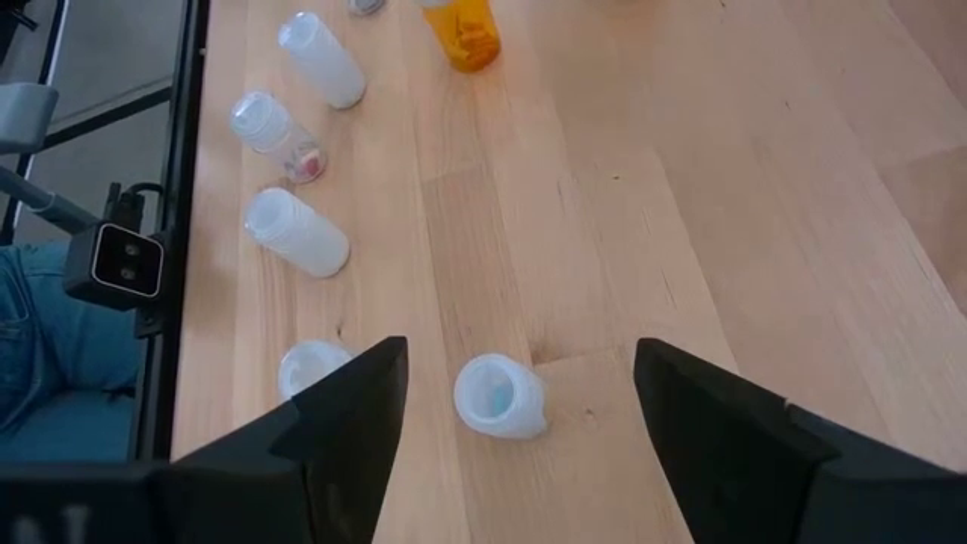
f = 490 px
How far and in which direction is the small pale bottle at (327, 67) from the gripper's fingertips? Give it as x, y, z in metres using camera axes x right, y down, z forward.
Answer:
(-0.114, -0.156, 0.219)
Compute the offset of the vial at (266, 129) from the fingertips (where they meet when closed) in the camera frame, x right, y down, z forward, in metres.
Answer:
(-0.143, -0.107, 0.192)
